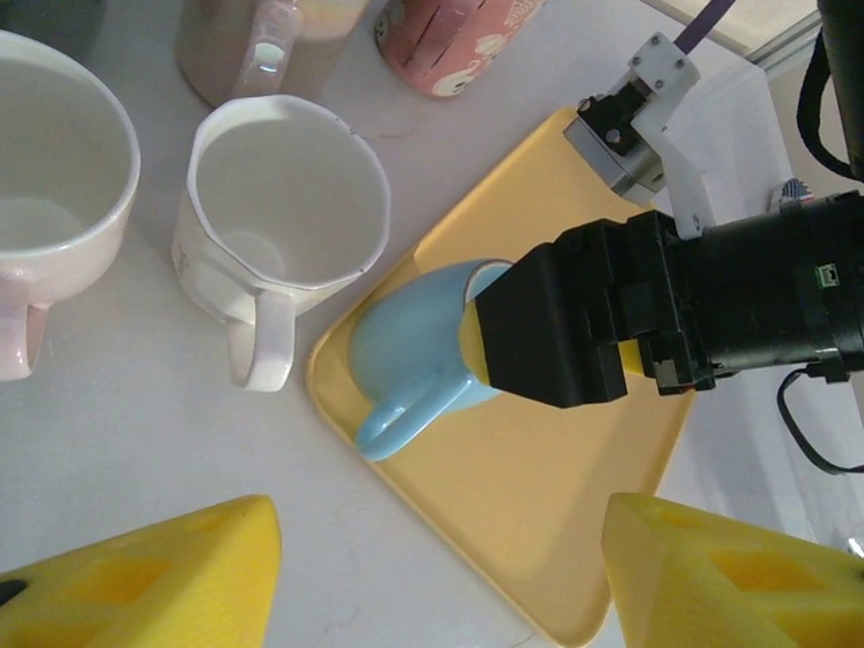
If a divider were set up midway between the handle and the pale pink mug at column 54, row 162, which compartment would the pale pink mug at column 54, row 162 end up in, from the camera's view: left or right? Left.
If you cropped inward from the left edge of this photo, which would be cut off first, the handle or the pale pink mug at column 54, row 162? The pale pink mug.
